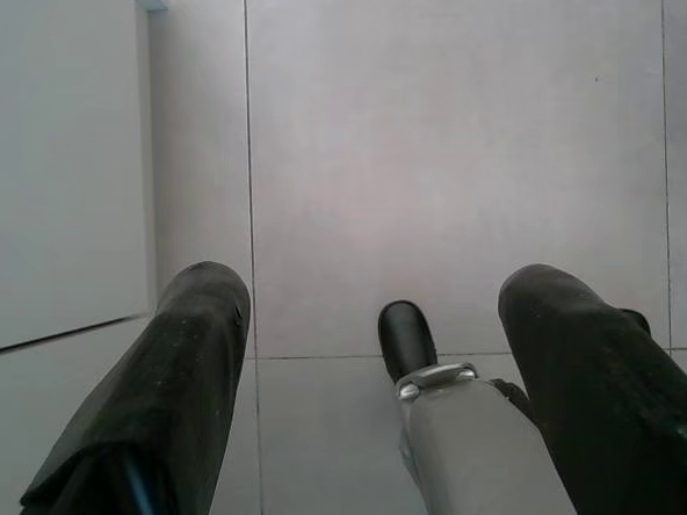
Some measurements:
* **more distant: pixel [648, 72] or pixel [168, 389]:** pixel [648, 72]
* **Distance (pixel [412, 345], pixel [674, 79]):** 50.8 centimetres
* **pixel [674, 79] range from camera:** 63.6 centimetres
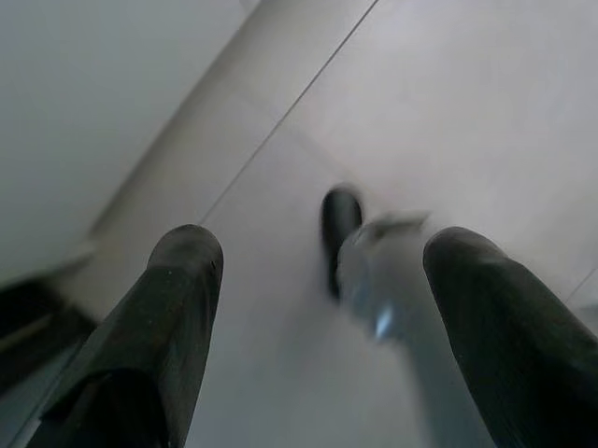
* **Distance (pixel [192, 259], pixel [538, 121]):** 67.4 centimetres
* **pixel [538, 121] range from camera:** 59.8 centimetres
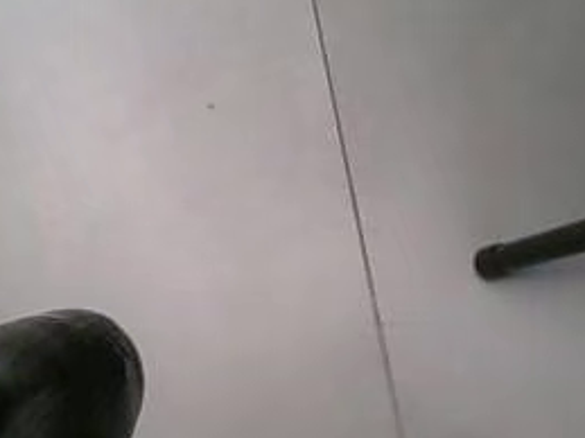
* **Distance (pixel [281, 405], pixel [276, 77]):** 24.1 centimetres
* **pixel [202, 44] range from camera:** 70.0 centimetres
